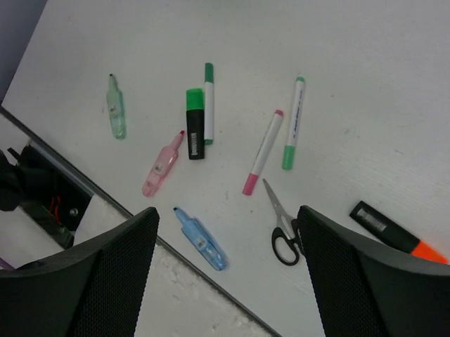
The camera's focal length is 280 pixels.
**If objects in the photo were listed from top to bottom, which of the blue marker at x=200, y=239 or the black-and-green marker at x=195, y=123 would come later?**
the blue marker

**To nudge the black-and-green marker at x=195, y=123 with the gripper, which way should the gripper head, right or left, from the camera's view?**
left

**Which is safer from a crop that removes the bottom part of the photo, the black-and-green marker at x=195, y=123 or the blue marker at x=200, y=239?**
the black-and-green marker

